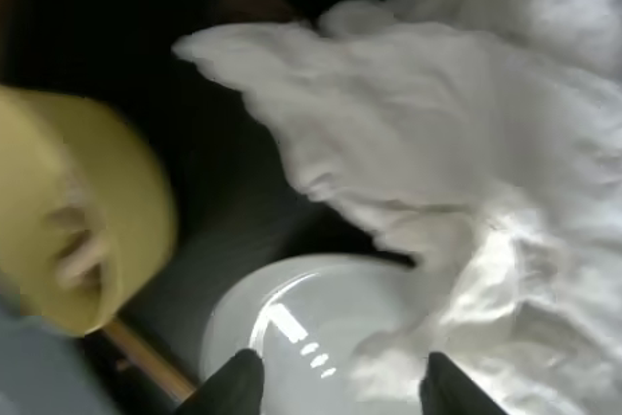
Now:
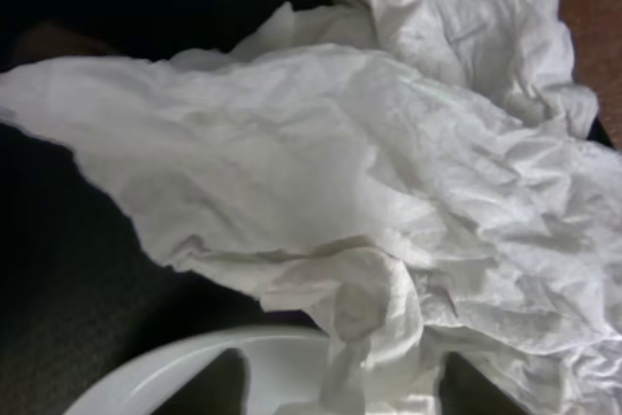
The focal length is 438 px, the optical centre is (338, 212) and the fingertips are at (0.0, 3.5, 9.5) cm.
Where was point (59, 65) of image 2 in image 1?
[228, 29]
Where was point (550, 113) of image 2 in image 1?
out of view
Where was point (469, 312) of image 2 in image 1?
[566, 301]
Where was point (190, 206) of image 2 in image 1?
[325, 148]
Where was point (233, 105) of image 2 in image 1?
[349, 72]
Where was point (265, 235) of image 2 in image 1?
[384, 185]
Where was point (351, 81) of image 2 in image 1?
[450, 60]
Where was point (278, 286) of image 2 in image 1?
[392, 230]
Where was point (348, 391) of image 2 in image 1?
[419, 338]
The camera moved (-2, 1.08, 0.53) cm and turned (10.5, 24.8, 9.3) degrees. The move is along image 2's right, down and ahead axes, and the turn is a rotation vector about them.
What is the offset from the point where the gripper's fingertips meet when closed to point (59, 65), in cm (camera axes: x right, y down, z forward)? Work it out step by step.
Match in image 1: (228, 29)
Lens distortion: small
Corrected for the turn = (228, 29) rotated by (-10.5, -24.8, -9.3) degrees = (-29, 126)
Disparity in x = -29 - 59 = -88 px
Pixels from centre = -29 - 338 = -367 px
Depth = (focal length · move right - pixels from centre · move ahead) / disparity = (438 · (-2) - (-367) · 0.53) / (-88) = (-876 - (-194.51)) / (-88) = -681.49 / (-88) = 7.7 cm
Right of the camera = (x - centre x) · depth / focal length = (59 - 338) · 7.7 / 438 = -4.9 cm
Down from the camera = (y - centre y) · depth / focal length = (65 - 212) · 7.7 / 438 = -2.6 cm
Offset = (right, down, depth) - fingertips = (-4.9, -2.6, 7.7) - (0.0, 3.5, 9.5) = (-4.9, -6.1, -1.8) cm
Between the fingers? no
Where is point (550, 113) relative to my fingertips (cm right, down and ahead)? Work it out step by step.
Match in image 1: out of view, so can't triangulate
Estimated depth ≈ 9.7 cm
Right of the camera = (x - centre x) · depth / focal length = (550 - 338) · 9.7 / 438 = 4.7 cm
Down from the camera = (y - centre y) · depth / focal length = (113 - 212) · 9.7 / 438 = -2.2 cm
Offset = (right, down, depth) - fingertips = (4.7, -2.2, 9.7) - (0.0, 3.5, 9.5) = (4.7, -5.7, 0.2) cm
Between the fingers? no
